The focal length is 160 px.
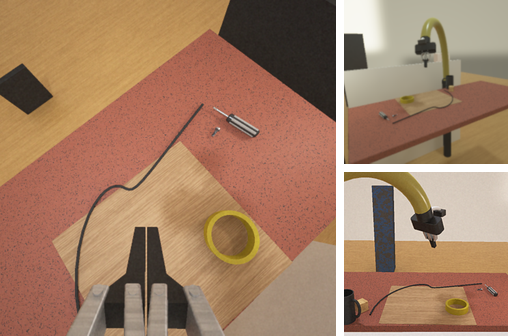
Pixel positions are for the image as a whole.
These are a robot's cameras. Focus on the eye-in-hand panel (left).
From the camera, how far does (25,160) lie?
1193mm

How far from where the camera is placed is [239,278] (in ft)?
1.066

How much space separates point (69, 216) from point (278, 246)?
425mm

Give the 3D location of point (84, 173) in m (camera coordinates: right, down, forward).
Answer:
(-0.194, 0.013, 0.353)

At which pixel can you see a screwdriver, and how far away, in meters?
(241, 124), 0.382 meters

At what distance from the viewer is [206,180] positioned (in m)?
0.365

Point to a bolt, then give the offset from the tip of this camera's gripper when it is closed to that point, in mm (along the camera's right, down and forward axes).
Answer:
(216, 131), offset (119, -132, 270)

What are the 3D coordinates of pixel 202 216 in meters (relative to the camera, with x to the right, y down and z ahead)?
(0.066, 0.098, 0.347)

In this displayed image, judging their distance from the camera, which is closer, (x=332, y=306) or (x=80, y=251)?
(x=80, y=251)

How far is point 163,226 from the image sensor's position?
33.7 centimetres

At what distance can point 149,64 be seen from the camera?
147.3cm

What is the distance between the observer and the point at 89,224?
0.327m

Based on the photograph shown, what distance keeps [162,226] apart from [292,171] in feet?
0.971

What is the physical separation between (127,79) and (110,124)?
1267 mm

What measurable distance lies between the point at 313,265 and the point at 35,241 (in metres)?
0.941

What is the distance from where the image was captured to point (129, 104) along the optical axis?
1.317ft

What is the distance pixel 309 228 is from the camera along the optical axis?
0.357m
